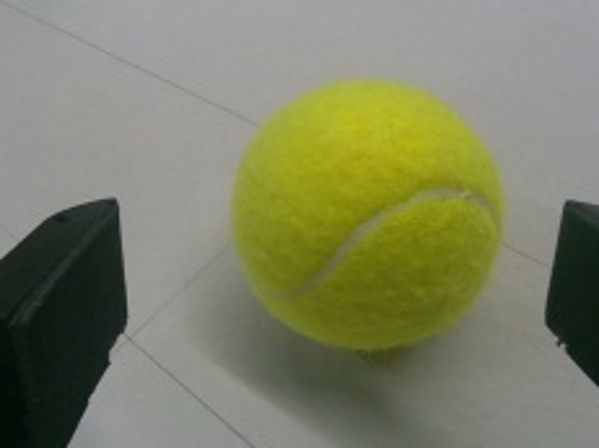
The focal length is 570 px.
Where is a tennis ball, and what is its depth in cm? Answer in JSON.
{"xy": [366, 198], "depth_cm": 11.4}
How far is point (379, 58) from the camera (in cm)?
24.4
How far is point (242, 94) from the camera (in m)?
0.238
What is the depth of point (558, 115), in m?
0.209
